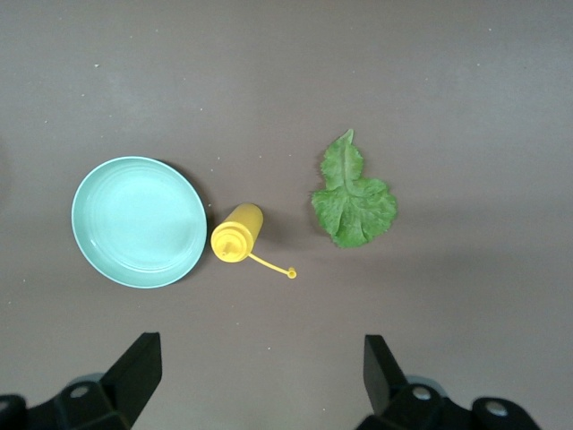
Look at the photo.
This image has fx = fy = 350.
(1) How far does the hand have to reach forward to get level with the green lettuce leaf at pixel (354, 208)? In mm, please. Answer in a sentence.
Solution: Ignoring sideways offset, the green lettuce leaf at pixel (354, 208) is ahead of the fingertips along the approach axis by 354mm.
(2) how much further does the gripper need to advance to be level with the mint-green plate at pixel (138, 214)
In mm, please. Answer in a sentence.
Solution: The forward offset of the mint-green plate at pixel (138, 214) from the gripper's fingertips along the gripper's axis is 365mm.
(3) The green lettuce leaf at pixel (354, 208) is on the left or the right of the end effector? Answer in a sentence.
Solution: Measured against the claw, the green lettuce leaf at pixel (354, 208) lies right.
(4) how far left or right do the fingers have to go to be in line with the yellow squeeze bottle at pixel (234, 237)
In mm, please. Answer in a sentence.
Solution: Centering the tool tip on the yellow squeeze bottle at pixel (234, 237) calls for a sideways translation of 47mm to the left.
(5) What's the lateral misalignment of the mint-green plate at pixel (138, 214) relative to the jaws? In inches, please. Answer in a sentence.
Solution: The lateral move that lines the hand up with the mint-green plate at pixel (138, 214) is 8in to the left.
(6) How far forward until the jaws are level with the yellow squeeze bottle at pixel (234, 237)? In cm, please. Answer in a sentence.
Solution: Ignoring sideways offset, the yellow squeeze bottle at pixel (234, 237) is ahead of the fingertips along the approach axis by 22cm.
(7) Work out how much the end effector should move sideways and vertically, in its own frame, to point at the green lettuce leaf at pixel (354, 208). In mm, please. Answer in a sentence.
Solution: The in-plane displacement from the gripper axis to the green lettuce leaf at pixel (354, 208) amounts to 112mm to the right and 32mm up.
